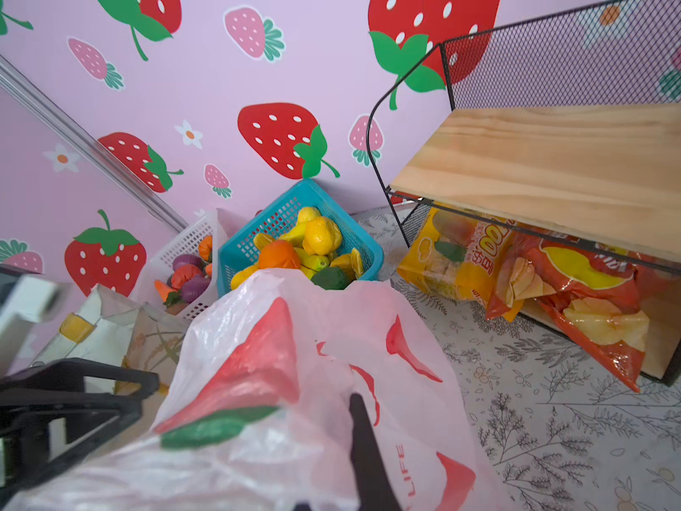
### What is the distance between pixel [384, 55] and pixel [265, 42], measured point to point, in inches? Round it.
8 in

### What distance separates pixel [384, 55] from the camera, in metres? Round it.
0.43 m

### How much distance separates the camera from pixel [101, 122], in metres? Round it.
0.67 m

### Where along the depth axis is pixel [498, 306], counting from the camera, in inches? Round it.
11 in

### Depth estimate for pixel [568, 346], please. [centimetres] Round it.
31 cm

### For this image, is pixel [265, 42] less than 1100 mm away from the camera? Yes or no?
yes

